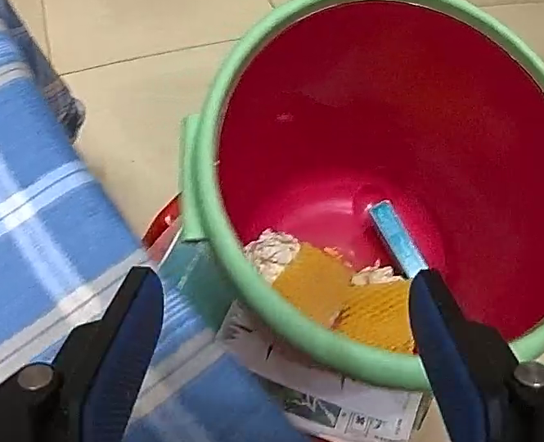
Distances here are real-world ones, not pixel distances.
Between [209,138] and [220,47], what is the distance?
78.1 centimetres

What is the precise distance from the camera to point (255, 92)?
0.314m

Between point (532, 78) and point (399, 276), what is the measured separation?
0.214 metres

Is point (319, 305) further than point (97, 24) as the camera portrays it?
No

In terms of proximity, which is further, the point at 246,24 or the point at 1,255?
the point at 246,24

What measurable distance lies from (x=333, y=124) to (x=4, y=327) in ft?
1.052

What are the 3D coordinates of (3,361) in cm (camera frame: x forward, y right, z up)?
(15.6, -9.4, -5.3)

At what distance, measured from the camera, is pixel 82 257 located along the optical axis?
7.02 inches

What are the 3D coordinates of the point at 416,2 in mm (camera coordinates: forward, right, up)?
(298, 95, 141)

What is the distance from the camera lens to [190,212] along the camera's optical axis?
0.837ft

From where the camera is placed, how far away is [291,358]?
0.446 metres

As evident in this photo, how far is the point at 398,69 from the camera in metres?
0.353

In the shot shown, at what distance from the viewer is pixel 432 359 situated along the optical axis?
99mm

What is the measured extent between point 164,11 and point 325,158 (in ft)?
2.332

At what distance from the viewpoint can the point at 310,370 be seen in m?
0.444

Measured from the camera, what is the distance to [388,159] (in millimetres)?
457

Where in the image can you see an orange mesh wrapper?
[323,286]

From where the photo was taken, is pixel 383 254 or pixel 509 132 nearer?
pixel 509 132
